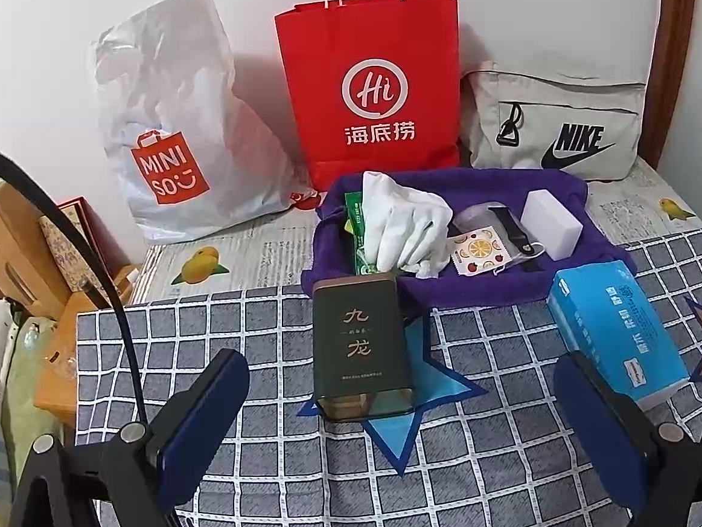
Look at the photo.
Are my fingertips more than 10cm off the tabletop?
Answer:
Yes
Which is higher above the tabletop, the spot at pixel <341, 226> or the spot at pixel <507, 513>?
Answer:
The spot at pixel <341, 226>
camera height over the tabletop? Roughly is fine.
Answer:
32cm
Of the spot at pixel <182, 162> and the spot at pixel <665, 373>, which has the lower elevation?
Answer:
The spot at pixel <665, 373>
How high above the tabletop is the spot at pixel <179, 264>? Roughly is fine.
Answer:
0cm
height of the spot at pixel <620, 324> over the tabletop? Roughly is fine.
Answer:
6cm
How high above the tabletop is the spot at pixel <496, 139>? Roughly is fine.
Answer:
8cm
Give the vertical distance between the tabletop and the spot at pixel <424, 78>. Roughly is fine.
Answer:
17cm
